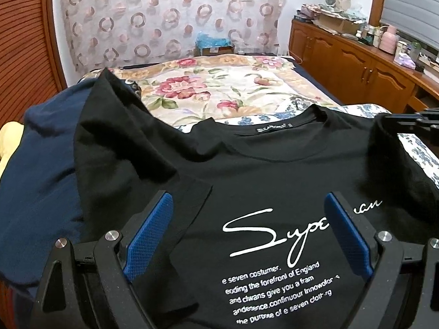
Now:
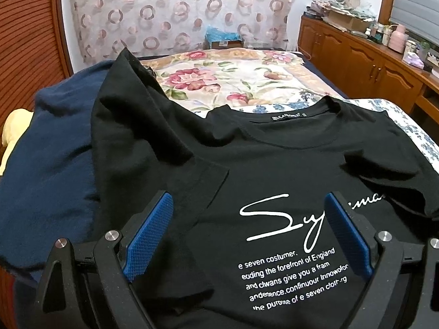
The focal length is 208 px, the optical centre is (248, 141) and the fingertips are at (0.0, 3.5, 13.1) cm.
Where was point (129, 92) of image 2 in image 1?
[109, 115]
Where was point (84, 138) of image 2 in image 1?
[68, 161]
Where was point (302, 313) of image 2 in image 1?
[287, 326]
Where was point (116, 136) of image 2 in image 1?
[98, 159]
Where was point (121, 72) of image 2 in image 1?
[102, 94]
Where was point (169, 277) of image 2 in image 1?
[154, 293]
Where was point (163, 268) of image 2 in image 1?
[149, 284]
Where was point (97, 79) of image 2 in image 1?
[81, 99]
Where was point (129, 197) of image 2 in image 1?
[114, 217]
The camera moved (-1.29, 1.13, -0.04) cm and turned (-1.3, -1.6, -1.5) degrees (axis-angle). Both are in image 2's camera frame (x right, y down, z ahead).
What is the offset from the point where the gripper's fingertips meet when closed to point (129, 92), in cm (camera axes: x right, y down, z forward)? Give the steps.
In image 1: (109, 115)
Lens distortion: too large to triangulate
Depth ≈ 14.2 cm
Right of the camera ≈ -9.4 cm
Down from the camera ≈ -3.9 cm
From the fingertips = (right, down, depth) − fingertips = (-9.4, -3.9, 14.2) − (0.0, 3.5, 13.1) = (-9.4, -7.4, 1.1) cm
Between the fingers? no
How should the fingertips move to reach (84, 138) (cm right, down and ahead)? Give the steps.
In image 1: (68, 161)
Lens distortion: too large to triangulate
Depth ≈ 11.9 cm
Right of the camera ≈ -12.2 cm
Down from the camera ≈ -0.3 cm
From the fingertips = (right, down, depth) − fingertips = (-12.2, -0.3, 11.9) − (0.0, 3.5, 13.1) = (-12.2, -3.8, -1.2) cm
Between the fingers? no
